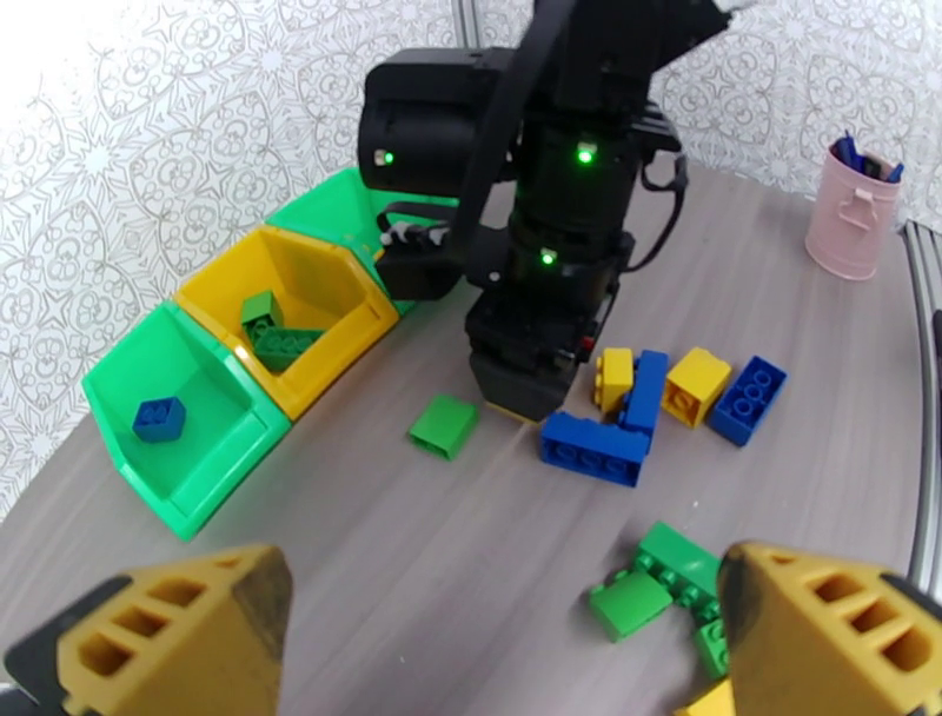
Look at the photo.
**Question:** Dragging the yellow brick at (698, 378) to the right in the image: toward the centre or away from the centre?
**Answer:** away from the centre

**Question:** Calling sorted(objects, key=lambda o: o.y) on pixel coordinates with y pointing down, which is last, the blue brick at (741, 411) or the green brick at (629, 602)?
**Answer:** the green brick

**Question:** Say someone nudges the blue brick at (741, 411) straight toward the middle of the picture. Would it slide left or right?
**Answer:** left

